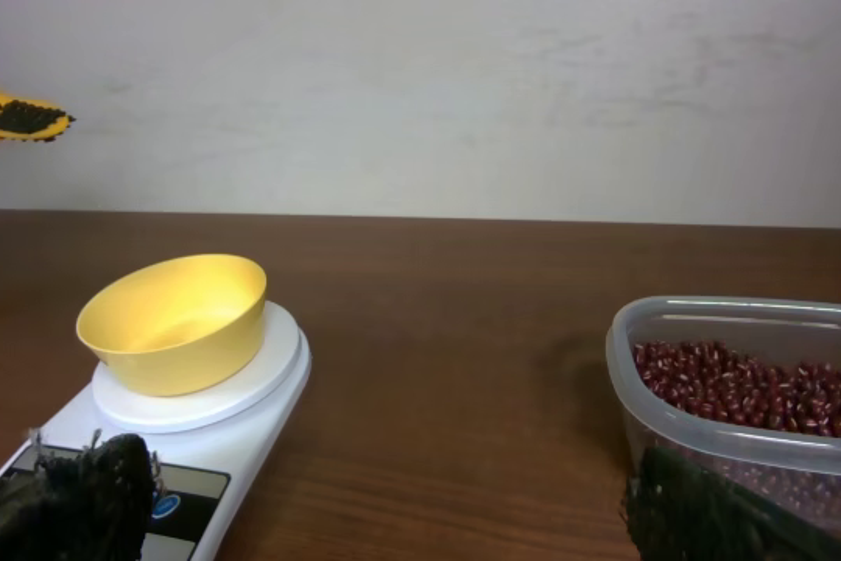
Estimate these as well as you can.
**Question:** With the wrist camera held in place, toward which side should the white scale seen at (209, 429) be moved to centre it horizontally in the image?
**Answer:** right

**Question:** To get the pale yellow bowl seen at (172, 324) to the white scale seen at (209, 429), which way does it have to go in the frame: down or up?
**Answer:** down

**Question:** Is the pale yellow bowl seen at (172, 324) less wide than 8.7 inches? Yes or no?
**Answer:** yes

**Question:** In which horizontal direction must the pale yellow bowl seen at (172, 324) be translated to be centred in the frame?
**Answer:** right

